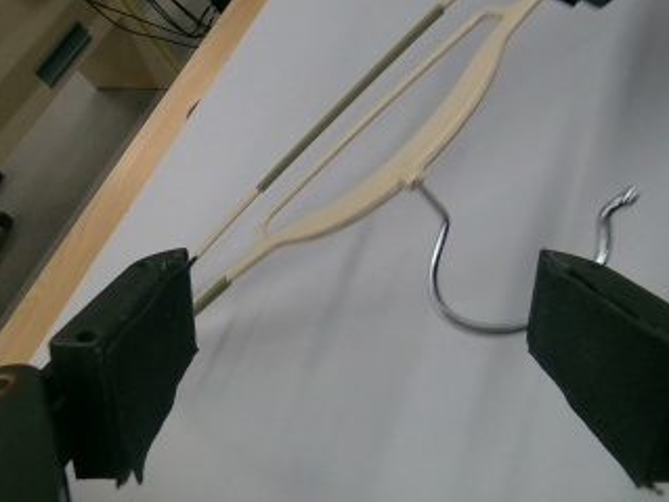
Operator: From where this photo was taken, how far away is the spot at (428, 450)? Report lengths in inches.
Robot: 9.1 inches
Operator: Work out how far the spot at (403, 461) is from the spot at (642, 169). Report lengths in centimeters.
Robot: 21.1 centimeters
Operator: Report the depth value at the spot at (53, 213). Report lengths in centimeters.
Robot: 151.4 centimeters
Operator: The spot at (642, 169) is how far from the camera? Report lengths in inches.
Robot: 10.5 inches
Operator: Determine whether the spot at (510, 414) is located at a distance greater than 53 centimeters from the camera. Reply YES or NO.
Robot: NO
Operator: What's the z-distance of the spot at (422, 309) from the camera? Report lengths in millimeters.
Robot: 270 millimeters
